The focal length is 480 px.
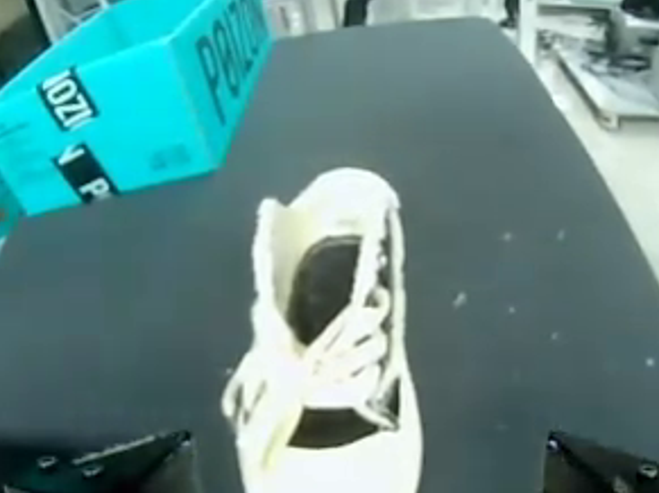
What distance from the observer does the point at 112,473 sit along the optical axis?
0.07 meters

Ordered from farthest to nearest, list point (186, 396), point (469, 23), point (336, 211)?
1. point (469, 23)
2. point (336, 211)
3. point (186, 396)

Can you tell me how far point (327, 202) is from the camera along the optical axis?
0.35m

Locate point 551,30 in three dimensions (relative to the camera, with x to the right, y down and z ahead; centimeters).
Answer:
(124.6, -127.2, 234.9)

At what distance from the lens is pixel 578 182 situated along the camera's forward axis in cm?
38.5

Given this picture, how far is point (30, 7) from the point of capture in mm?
3203

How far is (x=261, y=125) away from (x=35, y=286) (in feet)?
1.02

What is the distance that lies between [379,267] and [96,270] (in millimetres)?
311

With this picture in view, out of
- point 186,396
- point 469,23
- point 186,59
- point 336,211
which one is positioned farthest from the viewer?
point 469,23

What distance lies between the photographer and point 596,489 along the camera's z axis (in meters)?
0.07

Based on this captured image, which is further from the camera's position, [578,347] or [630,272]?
[630,272]

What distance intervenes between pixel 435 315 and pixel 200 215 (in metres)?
0.25

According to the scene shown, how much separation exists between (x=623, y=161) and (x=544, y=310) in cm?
156.7

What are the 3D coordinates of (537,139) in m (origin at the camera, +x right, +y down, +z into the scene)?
(0.207, -0.111, 0.441)

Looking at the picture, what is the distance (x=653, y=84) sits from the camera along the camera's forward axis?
1.63m

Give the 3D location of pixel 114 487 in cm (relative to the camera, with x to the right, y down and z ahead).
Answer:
(-3.7, 3.9, 6.7)

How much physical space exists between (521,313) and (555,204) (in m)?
0.12

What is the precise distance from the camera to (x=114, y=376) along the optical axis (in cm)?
32.5

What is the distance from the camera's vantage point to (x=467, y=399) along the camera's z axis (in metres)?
0.26

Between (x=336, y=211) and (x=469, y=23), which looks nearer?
(x=336, y=211)

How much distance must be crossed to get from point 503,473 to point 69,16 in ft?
14.91

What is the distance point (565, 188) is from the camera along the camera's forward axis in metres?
0.38

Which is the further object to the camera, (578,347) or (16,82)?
(16,82)
